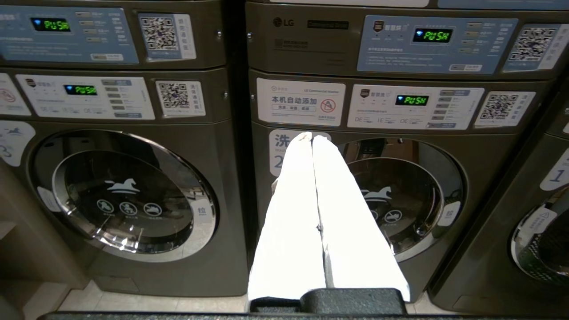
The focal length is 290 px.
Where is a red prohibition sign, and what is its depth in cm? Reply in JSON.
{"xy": [329, 105], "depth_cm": 66.8}
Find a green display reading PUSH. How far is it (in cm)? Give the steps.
Position in the image: (406, 100)
Edge pixels: (396, 100), (427, 101)
Apparent size = √((427 - 396)² + (101 - 100)²) = 31 px
Real size ≈ 7.1 cm
Depth = focal length × real size / apparent size = 290 × 7.1 / 31 = 66.4 cm
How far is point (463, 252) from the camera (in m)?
1.031
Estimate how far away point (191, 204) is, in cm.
90.1
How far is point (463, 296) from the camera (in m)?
1.161
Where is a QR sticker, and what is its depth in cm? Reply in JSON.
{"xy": [536, 37], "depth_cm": 56.2}
